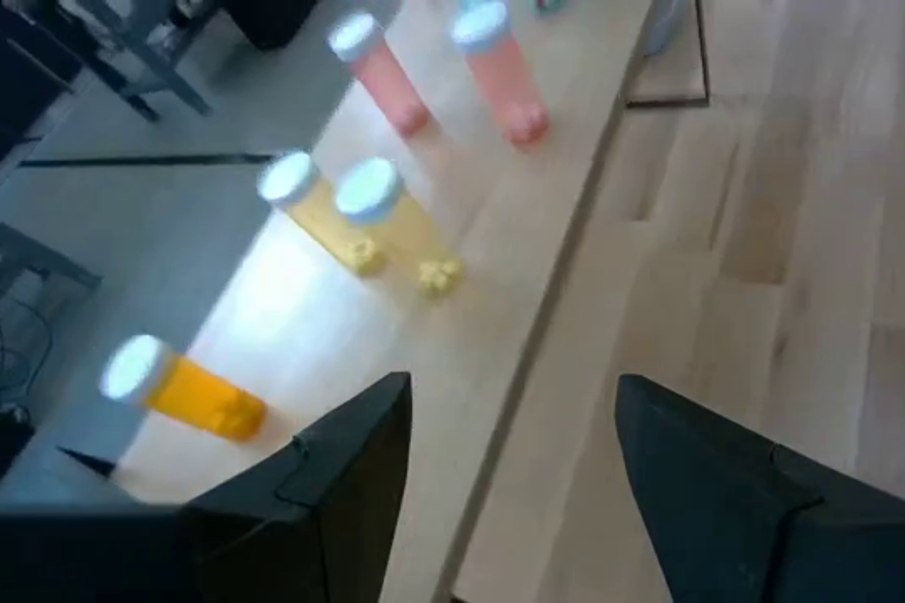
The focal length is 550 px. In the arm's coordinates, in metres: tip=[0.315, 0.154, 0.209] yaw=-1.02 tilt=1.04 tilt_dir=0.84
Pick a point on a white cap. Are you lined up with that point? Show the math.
White cap: pixel (372, 183)
Going straight down, the gripper lands at: (685, 573)
Error right in the picture ≈ -0.057 m
Error up in the picture ≈ 0.102 m
Picture right, in the arm's axes = (cos(yaw), sin(yaw)) = (cos(-1.02), sin(-1.02)) = (0.523, -0.852)
Picture up, in the arm's axes = (-sin(yaw), cos(yaw)) = (0.852, 0.523)
Move = error right · picture right + error up · picture up = -0.057 · (0.523, -0.852) + 0.102 · (0.852, 0.523) = (0.057, 0.102) m
New position = tip + move = (0.315, 0.154) + (0.057, 0.102) = (0.372, 0.256) m
Distance to move = √(0.057² + 0.102²) = 0.117 m
Lined up (within 0.02 m)? 0.117 ≥ 0.02, so no
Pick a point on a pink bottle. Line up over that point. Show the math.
Pink bottle: pixel (483, 39)
Going straight down, the gripper lands at: (685, 573)
Error right in the picture ≈ -0.013 m
Error up in the picture ≈ 0.169 m
Picture right, in the arm's axes = (cos(yaw), sin(yaw)) = (cos(-1.02), sin(-1.02)) = (0.523, -0.852)
Picture up, in the arm's axes = (-sin(yaw), cos(yaw)) = (0.852, 0.523)
Move = error right · picture right + error up · picture up = -0.013 · (0.523, -0.852) + 0.169 · (0.852, 0.523) = (0.137, 0.099) m
New position = tip + move = (0.315, 0.154) + (0.137, 0.099) = (0.452, 0.253) m
Distance to move = √(0.137² + 0.099²) = 0.169 m
Lined up before the move (within 0.02 m)? 0.169 ≥ 0.02, so no
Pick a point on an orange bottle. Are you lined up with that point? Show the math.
Orange bottle: pixel (153, 377)
Going straight down, the gripper lands at: (685, 573)
Error right in the picture ≈ -0.151 m
Error up in the picture ≈ 0.047 m
Picture right, in the arm's axes = (cos(yaw), sin(yaw)) = (cos(-1.02), sin(-1.02)) = (0.523, -0.852)
Picture up, in the arm's axes = (-sin(yaw), cos(yaw)) = (0.852, 0.523)
Move = error right · picture right + error up · picture up = -0.151 · (0.523, -0.852) + 0.047 · (0.852, 0.523) = (-0.039, 0.153) m
New position = tip + move = (0.315, 0.154) + (-0.039, 0.153) = (0.276, 0.307) m
Distance to move = √((-0.039)² + 0.153²) = 0.158 m
Lined up (within 0.02 m)? 0.158 ≥ 0.02, so no
